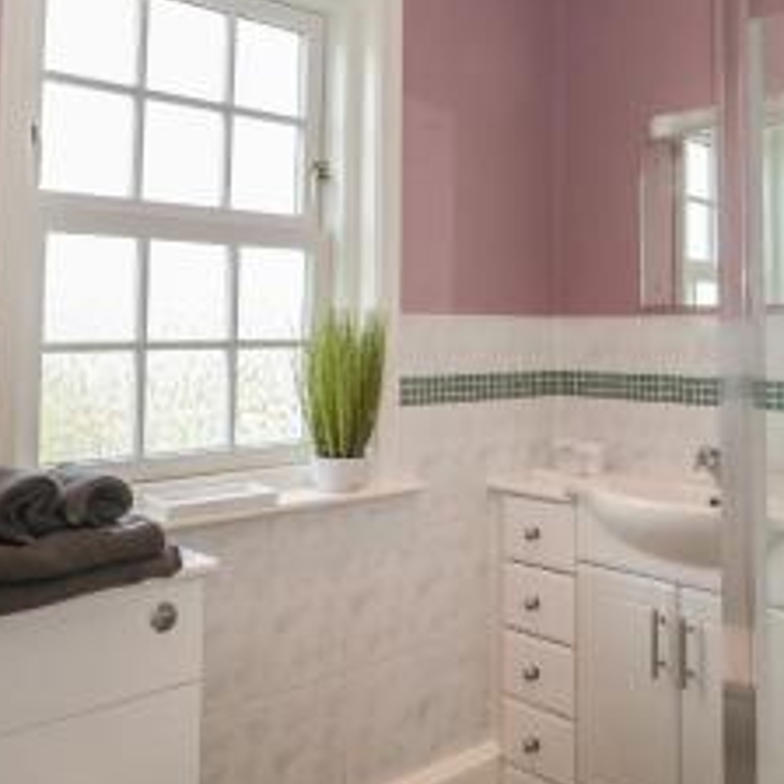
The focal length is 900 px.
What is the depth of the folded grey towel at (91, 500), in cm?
140.4
